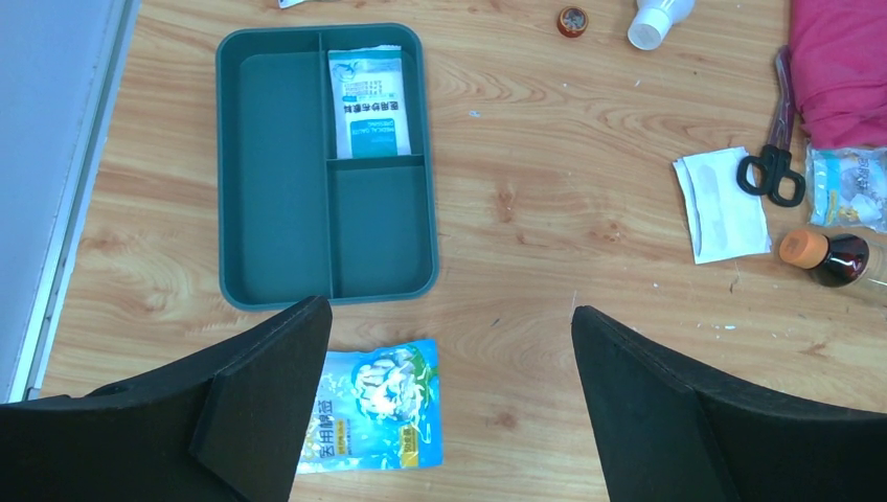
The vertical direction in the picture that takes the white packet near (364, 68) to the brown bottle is down.
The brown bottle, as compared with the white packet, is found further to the right in the image.
